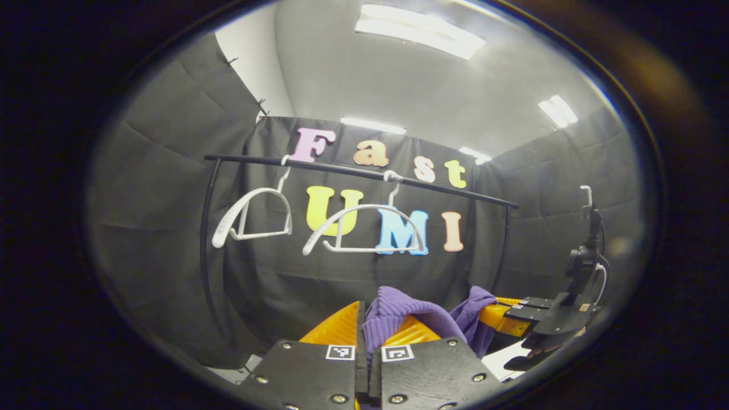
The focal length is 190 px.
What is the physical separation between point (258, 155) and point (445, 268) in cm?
140.5

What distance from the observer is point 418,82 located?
1554mm

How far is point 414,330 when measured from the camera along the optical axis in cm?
8.1

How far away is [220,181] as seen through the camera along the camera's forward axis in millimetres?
815

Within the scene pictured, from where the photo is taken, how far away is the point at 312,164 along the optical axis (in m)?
0.38

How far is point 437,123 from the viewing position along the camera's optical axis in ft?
7.20

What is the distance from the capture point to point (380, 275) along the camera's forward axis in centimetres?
83.1

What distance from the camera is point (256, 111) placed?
41.13 inches

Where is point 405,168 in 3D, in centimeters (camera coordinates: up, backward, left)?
(27.8, -115.4, -27.5)

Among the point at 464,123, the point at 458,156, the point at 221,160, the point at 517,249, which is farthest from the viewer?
the point at 464,123

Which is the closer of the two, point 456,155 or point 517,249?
point 517,249

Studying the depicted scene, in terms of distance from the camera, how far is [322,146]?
1123 mm

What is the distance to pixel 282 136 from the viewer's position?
1109 mm

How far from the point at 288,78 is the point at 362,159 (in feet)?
6.42

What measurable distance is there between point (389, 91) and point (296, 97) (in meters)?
1.35

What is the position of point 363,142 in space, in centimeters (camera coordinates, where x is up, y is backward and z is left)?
(49.1, -117.3, 0.3)

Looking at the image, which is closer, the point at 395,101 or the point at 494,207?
the point at 494,207

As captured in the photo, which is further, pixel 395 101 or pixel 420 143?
pixel 395 101

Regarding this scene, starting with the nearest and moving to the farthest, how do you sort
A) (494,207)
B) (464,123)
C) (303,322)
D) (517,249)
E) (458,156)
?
(303,322) → (517,249) → (494,207) → (458,156) → (464,123)

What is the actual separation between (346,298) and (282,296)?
0.32 metres

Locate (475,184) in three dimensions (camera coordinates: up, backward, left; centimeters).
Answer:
(19.1, -124.1, -88.5)

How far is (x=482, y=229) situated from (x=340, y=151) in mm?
1116

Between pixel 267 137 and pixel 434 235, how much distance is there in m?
1.34
